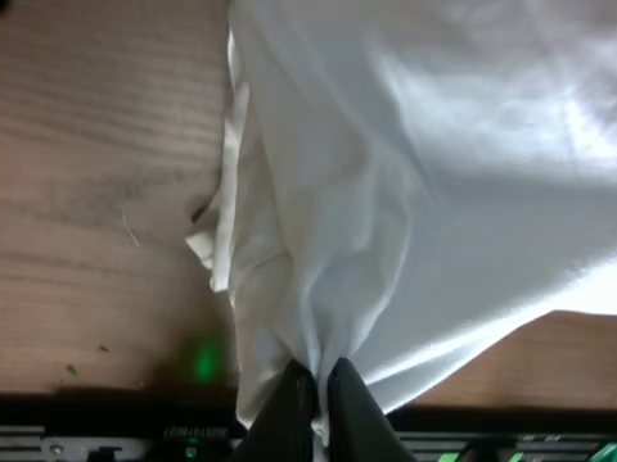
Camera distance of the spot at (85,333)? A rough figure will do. 0.27m.
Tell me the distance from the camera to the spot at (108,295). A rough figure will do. 0.25m.
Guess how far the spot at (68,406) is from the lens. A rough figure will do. 0.31m.
